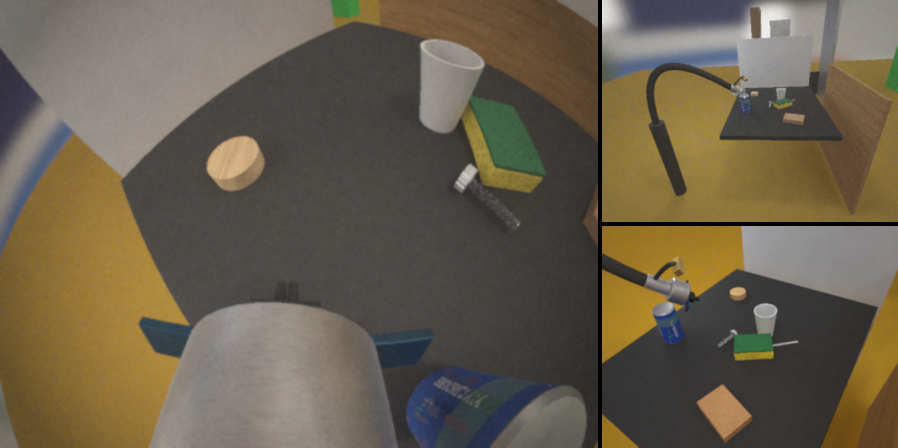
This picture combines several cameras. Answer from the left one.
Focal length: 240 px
Input: how far left-right is the sponge at pixel (502, 146) relative to the hand
Output: It comes to 21.0 cm to the right.
Input: Where does the cup at pixel (446, 83) sit, left or right, with respect to the gripper?
Output: right
Input: If you want to line up with the cylinder at pixel (236, 164), is it a left or a right move?
Output: Left for the cylinder at pixel (236, 164).
Input: Need the vertical delta between the gripper's pointing axis and the sponge at pixel (502, 146) in gripper coordinates.
Output: Roughly 8.8 cm up.
Input: To get my fingers lined up with the bolt at pixel (499, 208), which way and how far do I move sideways?
Output: 19.1 cm to the right.
Input: Figure out if the end effector must move up or down in its own image frame to point at the cup at pixel (446, 83).
Output: Shift up.
Input: The bolt at pixel (499, 208): how far in front of the fingers, along the direction the hand points?
Output: Estimated 5.3 cm.
